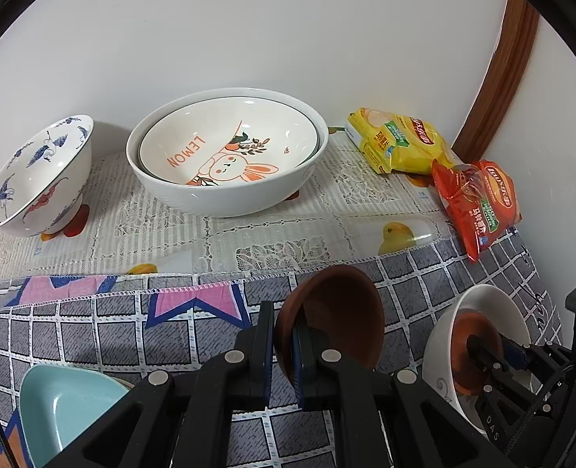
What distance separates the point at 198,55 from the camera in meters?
0.23

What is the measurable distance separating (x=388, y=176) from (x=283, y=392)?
0.28 m

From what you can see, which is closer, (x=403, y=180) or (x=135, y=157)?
(x=135, y=157)

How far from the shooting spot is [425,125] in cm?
31.8

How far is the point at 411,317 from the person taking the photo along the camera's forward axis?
0.19 metres

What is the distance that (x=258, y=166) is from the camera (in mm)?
260

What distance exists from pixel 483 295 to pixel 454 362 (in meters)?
0.06

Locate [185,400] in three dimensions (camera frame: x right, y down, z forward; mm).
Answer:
(-32, 52, 59)

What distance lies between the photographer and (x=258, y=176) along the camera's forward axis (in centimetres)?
24.8

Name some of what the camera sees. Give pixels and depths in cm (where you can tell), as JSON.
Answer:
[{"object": "light blue dish", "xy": [64, 408]}, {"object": "small brown bowl", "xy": [340, 312], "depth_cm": 13.7}, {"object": "large white bowl", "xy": [228, 201], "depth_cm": 17.7}, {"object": "rabbit-print bowl", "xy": [228, 149], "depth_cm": 27.5}, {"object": "crane-pattern bowl", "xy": [36, 177]}]

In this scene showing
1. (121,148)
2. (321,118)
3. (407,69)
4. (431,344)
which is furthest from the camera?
(407,69)

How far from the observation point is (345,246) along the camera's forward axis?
0.22 m

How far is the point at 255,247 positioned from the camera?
0.21 metres

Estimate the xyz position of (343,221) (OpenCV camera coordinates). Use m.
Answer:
(0.054, -0.012, 0.235)

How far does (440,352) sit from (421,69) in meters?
0.43

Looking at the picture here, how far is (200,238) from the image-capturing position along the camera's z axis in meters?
0.21

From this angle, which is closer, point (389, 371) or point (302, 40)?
point (389, 371)

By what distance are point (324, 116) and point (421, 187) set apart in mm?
182
